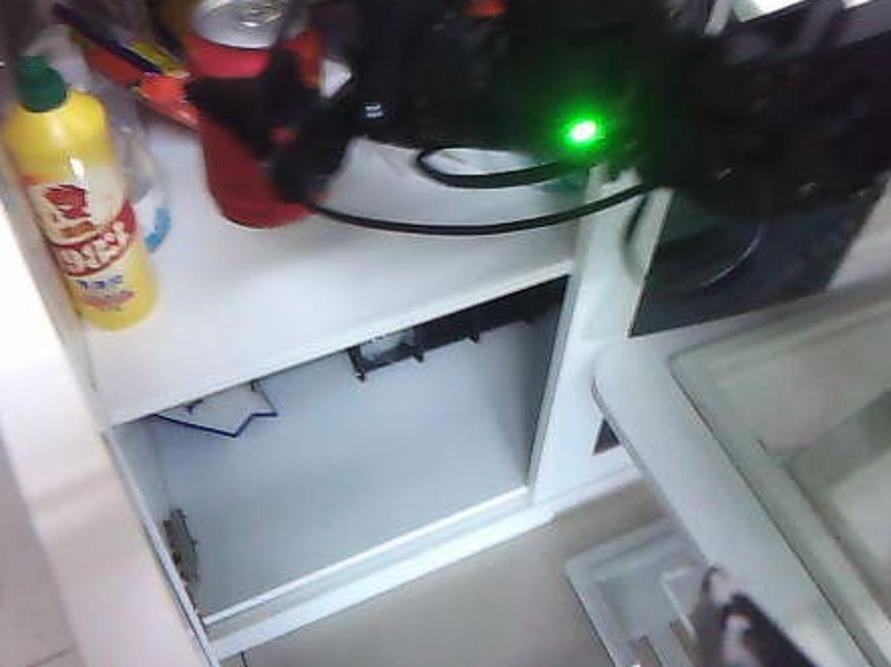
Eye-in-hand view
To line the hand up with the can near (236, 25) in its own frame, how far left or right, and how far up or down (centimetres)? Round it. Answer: left 8 cm, down 5 cm
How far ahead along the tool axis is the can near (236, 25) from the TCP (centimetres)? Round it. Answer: around 35 cm
